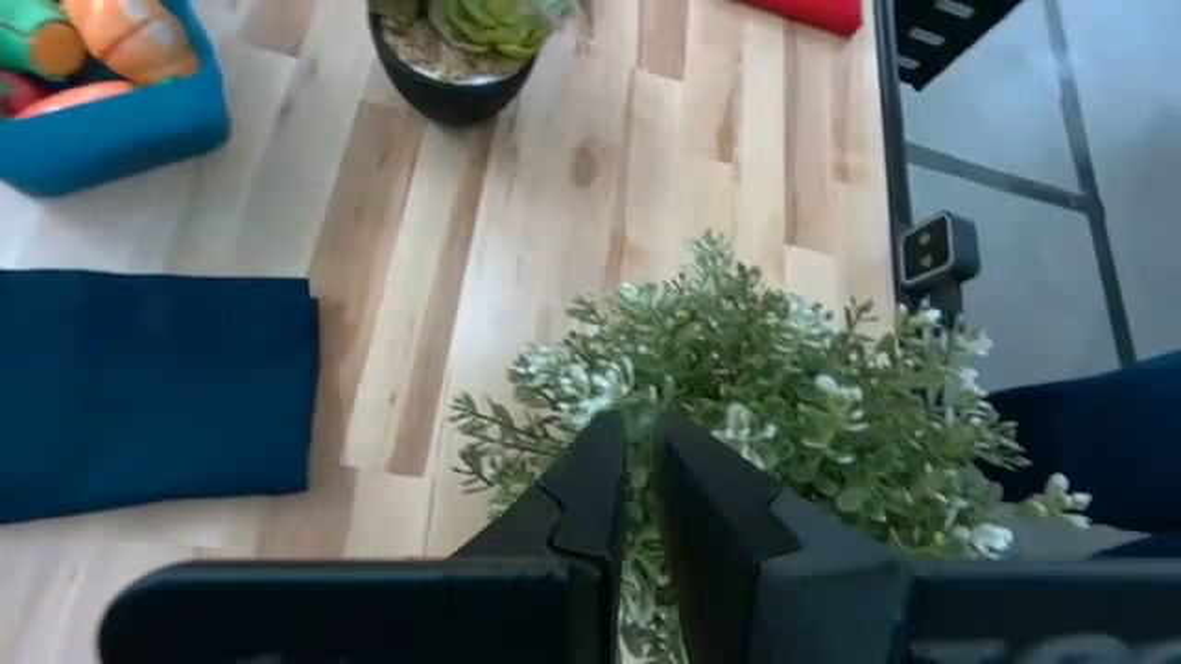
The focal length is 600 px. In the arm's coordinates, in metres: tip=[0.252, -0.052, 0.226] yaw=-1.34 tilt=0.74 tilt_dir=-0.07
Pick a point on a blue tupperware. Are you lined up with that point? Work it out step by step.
Blue tupperware: at (100, 141)
Spot straight below the gripper: (501, 519)
Offset right in the picture ≈ -0.215 m
Offset up in the picture ≈ 0.175 m
Picture right, in the arm's axes = (cos(yaw), sin(yaw)) = (cos(-1.34), sin(-1.34)) = (0.229, -0.973)
Picture up, in the arm's axes = (-sin(yaw), cos(yaw)) = (0.973, 0.229)
Move = offset right × picture right + offset up × picture up = -0.215 × (0.229, -0.973) + 0.175 × (0.973, 0.229) = (0.121, 0.249) m
Target = tip + move = (0.252, -0.052) + (0.121, 0.249) = (0.373, 0.197) m
Distance to move = √(0.121² + 0.249²) = 0.277 m
Lined up (within 0.02 m)? 0.277 ≥ 0.02, so no
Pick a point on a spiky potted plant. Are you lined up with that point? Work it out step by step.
Spiky potted plant: at (456, 45)
Spot straight below the gripper: (501, 519)
Offset right in the picture ≈ -0.047 m
Offset up in the picture ≈ 0.258 m
Picture right, in the arm's axes = (cos(yaw), sin(yaw)) = (cos(-1.34), sin(-1.34)) = (0.229, -0.973)
Picture up, in the arm's axes = (-sin(yaw), cos(yaw)) = (0.973, 0.229)
Move = offset right × picture right + offset up × picture up = -0.047 × (0.229, -0.973) + 0.258 × (0.973, 0.229) = (0.240, 0.105) m
Target = tip + move = (0.252, -0.052) + (0.240, 0.105) = (0.492, 0.053) m
Distance to move = √(0.240² + 0.105²) = 0.262 m
Lined up (within 0.02 m)? 0.262 ≥ 0.02, so no
